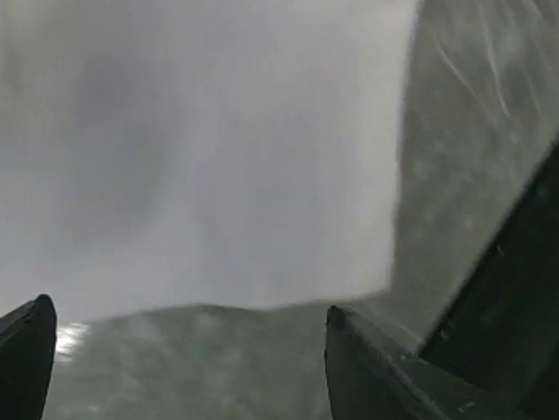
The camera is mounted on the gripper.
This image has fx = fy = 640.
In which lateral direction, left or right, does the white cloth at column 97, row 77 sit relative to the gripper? Left, I think.
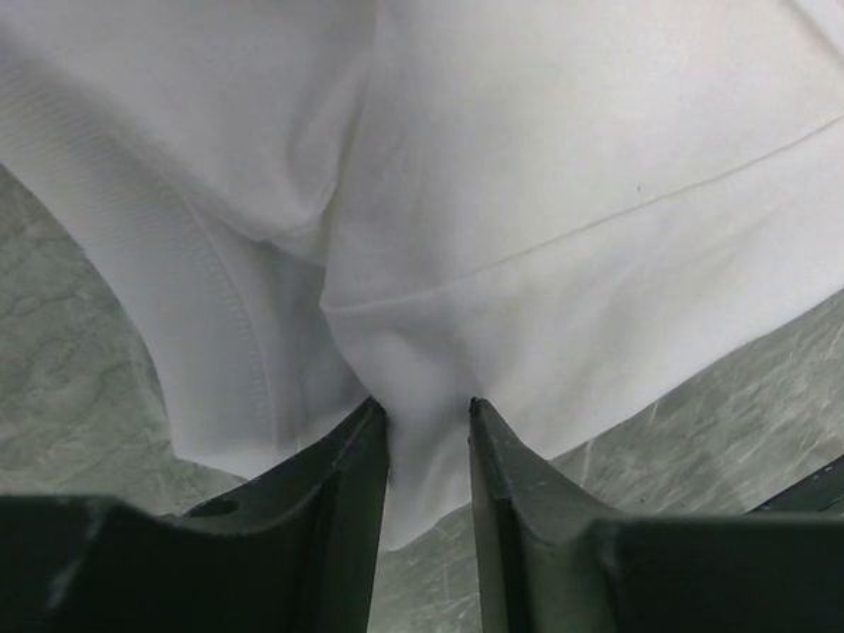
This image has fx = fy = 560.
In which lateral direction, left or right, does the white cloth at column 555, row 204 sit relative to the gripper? Right, I think.
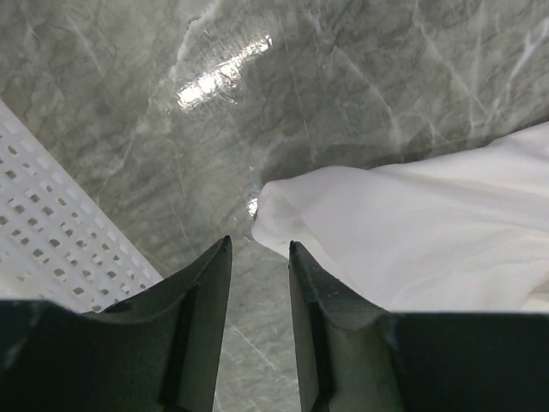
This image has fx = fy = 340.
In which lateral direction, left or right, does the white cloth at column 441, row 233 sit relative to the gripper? Right, I think.
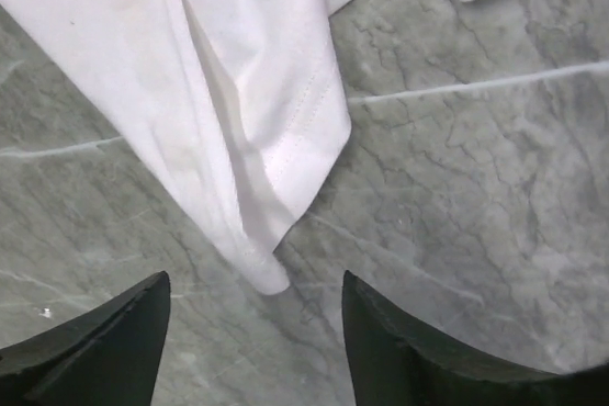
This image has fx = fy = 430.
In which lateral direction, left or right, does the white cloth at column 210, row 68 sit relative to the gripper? Left, I think.
